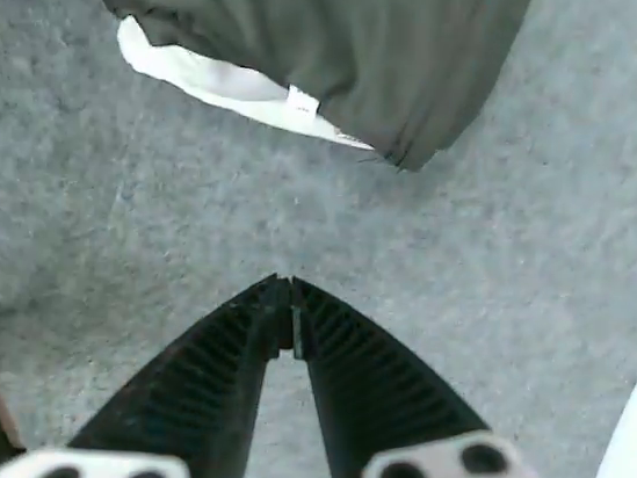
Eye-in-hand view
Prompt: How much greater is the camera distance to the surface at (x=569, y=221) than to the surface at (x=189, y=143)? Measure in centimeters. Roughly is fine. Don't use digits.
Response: nine centimetres

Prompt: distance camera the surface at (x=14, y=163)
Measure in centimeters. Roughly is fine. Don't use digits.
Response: twenty-three centimetres

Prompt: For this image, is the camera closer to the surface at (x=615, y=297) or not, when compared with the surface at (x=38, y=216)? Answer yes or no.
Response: no

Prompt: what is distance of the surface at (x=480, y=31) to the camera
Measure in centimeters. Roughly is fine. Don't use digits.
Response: twenty-two centimetres

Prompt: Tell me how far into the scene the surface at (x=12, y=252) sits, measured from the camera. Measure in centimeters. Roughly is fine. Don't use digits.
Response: twenty-four centimetres

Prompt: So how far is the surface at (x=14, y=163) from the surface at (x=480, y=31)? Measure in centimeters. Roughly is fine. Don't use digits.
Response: twenty-one centimetres

